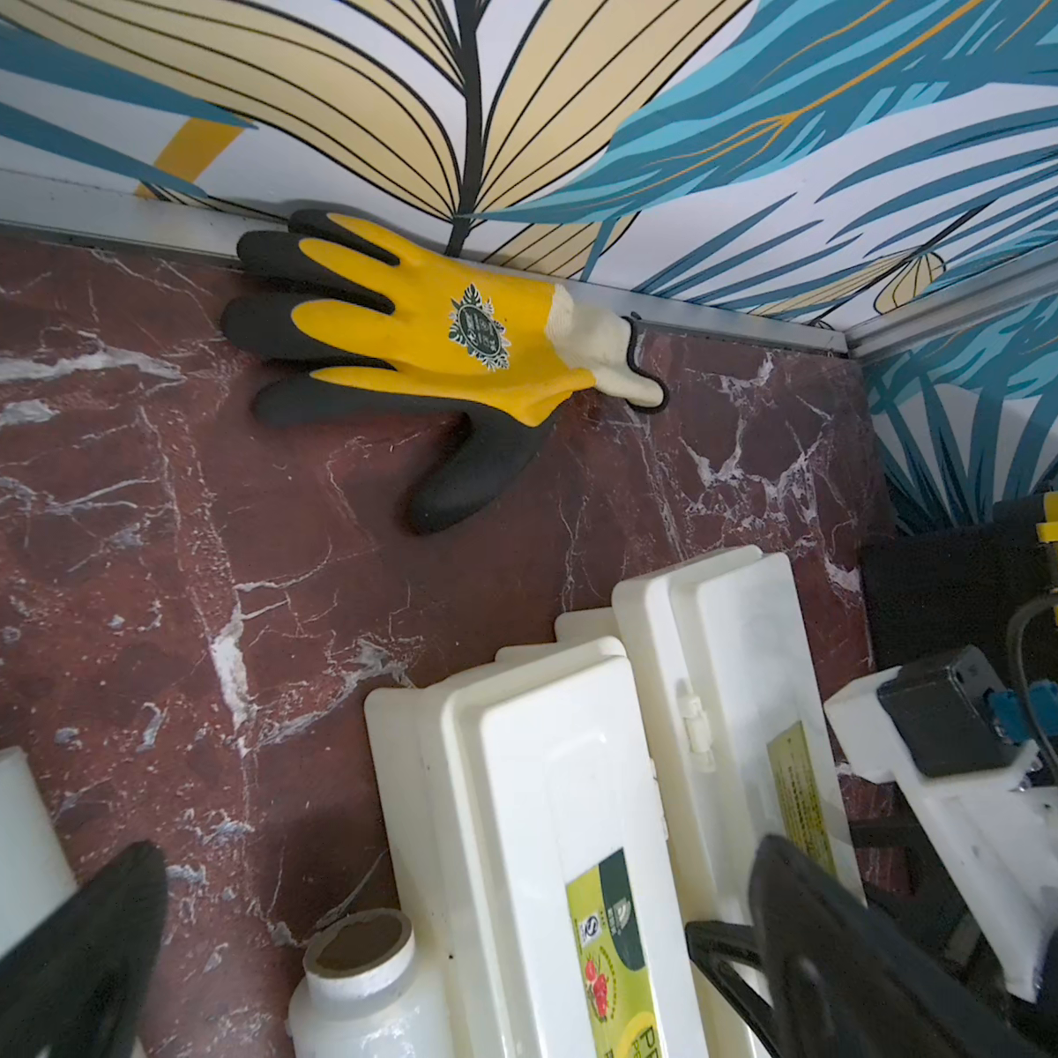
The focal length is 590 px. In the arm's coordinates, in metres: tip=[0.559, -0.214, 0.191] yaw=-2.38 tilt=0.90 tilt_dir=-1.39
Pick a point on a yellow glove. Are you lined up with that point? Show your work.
Yellow glove: at (434, 319)
Spot straight below the gripper: (211, 761)
Gap right in the picture ≈ 0.078 m
Gap up in the picture ≈ 0.189 m
Picture right, in the arm's axes = (cos(yaw), sin(yaw)) = (cos(-2.38), sin(-2.38)) = (-0.724, -0.690)
Picture up, in the arm's axes = (-sin(yaw), cos(yaw)) = (0.690, -0.724)
Move = gap right × picture right + gap up × picture up = 0.078 × (-0.724, -0.690) + 0.189 × (0.690, -0.724) = (0.074, -0.191) m
New position = tip + move = (0.559, -0.214) + (0.074, -0.191) = (0.633, -0.405) m
Length of the move = √(0.074² + (-0.191)²) = 0.205 m
Lined up (within 0.02 m)? 0.205 ≥ 0.02, so no
